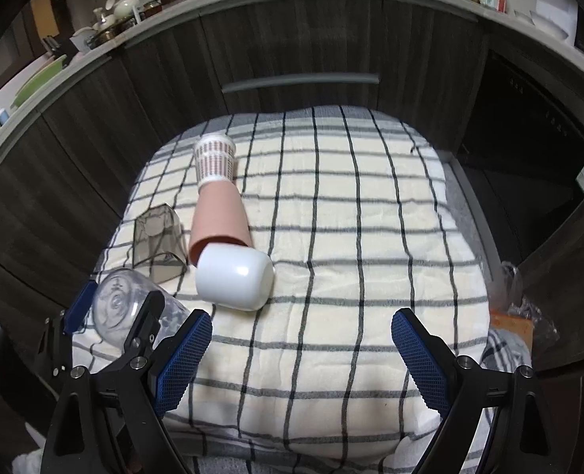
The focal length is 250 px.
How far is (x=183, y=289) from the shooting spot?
0.953 feet

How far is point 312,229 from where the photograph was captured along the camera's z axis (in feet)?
1.043

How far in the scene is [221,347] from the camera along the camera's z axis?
0.244 meters

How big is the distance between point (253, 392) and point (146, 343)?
141mm

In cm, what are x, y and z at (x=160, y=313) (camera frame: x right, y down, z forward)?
(-9.7, 5.5, 15.4)

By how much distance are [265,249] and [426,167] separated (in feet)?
0.971

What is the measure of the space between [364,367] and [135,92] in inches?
47.43

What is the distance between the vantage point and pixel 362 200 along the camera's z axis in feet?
1.096

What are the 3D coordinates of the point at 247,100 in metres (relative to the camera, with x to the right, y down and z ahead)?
(-0.180, -0.539, 0.843)

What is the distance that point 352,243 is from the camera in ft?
0.978

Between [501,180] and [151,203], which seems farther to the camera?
[501,180]

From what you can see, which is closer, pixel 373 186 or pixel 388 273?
pixel 388 273

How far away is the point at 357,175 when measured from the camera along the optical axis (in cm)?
36.1

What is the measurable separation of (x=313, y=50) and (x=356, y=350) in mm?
871

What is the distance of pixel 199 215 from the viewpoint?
275 millimetres

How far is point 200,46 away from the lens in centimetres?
63.2

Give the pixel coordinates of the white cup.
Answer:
(234, 278)

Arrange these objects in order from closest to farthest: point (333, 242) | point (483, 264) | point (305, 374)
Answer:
point (305, 374) < point (333, 242) < point (483, 264)
